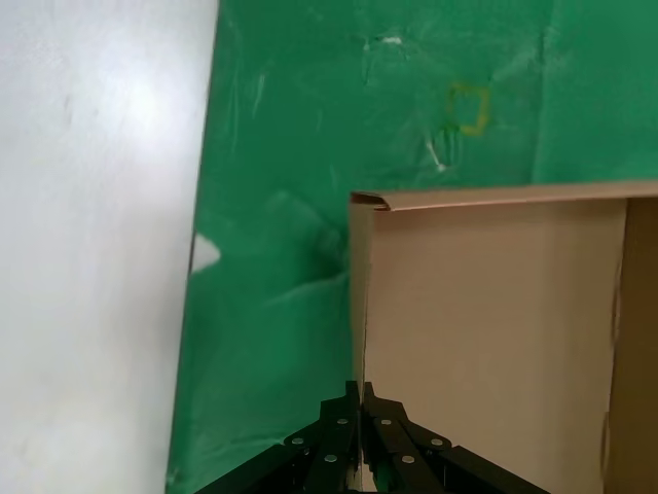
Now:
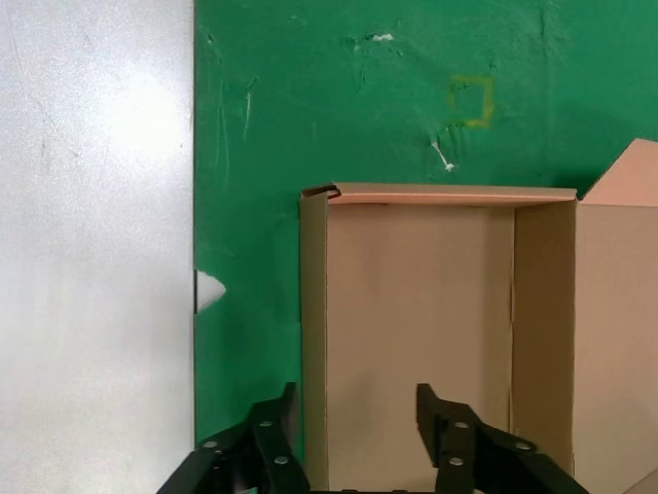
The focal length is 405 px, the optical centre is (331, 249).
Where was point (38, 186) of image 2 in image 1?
[58, 137]
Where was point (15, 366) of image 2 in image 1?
[17, 301]
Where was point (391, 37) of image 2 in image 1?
[399, 41]
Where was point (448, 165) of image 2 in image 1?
[440, 166]
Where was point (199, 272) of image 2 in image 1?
[198, 235]
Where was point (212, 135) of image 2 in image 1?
[224, 110]
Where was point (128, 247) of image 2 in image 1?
[134, 203]
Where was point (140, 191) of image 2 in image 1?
[152, 153]
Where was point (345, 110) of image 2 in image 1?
[350, 103]
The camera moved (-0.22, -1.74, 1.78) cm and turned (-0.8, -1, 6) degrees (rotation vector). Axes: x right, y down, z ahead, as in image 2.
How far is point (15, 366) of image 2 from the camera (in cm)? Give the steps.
Same point in image 1: (17, 301)
Lens distortion: small
Corrected for the turn = (17, 301) rotated by (0.8, 1, -6) degrees = (36, 326)
Disparity in y = 326 − 366 = -40 px
Pixels from centre = 326 − 249 = 77 px
Depth = (focal length × move down − pixels from centre × move ahead) / disparity = (405 × (-1.74) − 77 × 1.78) / (-40) = (-704.7 − 137.06) / (-40) = -841.76 / (-40) = 21.0 cm
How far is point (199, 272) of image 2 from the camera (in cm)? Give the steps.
Same point in image 1: (198, 235)
Lens distortion: small
Corrected for the turn = (198, 235) rotated by (0.8, 1, -6) degrees = (205, 243)
Disparity in y = 243 − 272 = -29 px
Pixels from centre = 243 − 249 = -6 px
Depth = (focal length × move down − pixels from centre × move ahead) / disparity = (405 × (-1.74) − (-6) × 1.78) / (-29) = (-704.7 − (-10.68)) / (-29) = -694.02 / (-29) = 23.9 cm
